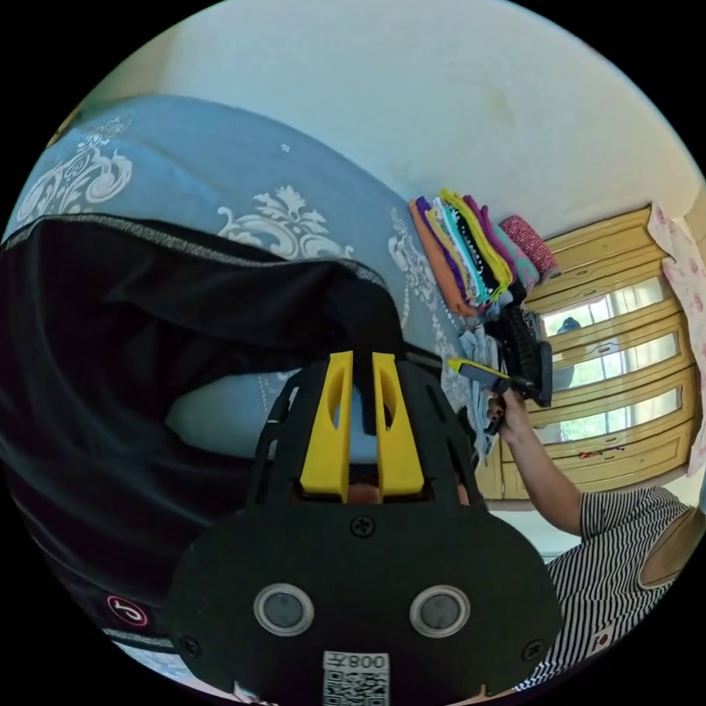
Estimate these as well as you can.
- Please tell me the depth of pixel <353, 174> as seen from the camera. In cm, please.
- 43.7cm.
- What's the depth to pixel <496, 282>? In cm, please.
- 51.2cm.
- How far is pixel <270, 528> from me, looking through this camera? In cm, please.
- 4.3cm.
